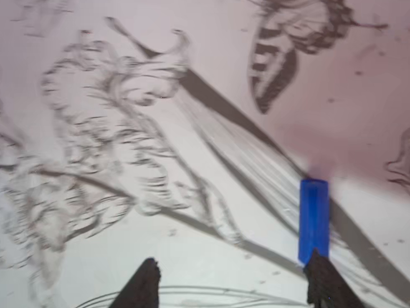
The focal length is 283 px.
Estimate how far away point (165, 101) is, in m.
0.16
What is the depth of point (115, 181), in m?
0.17
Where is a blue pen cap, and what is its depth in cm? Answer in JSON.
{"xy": [314, 216], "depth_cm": 12.9}
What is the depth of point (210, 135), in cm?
15.2
